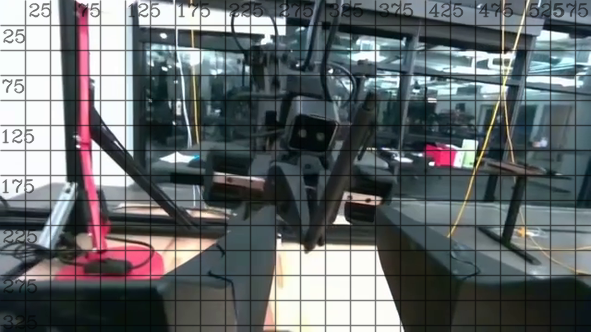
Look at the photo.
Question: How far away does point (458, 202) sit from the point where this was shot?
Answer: ~392 centimeters

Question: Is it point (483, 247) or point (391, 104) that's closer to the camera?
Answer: Point (483, 247)

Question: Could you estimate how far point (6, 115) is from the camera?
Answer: ~253 centimeters

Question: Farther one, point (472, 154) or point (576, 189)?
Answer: Point (576, 189)

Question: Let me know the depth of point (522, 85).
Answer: ~380 centimeters

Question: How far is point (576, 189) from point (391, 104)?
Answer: ~306 centimeters

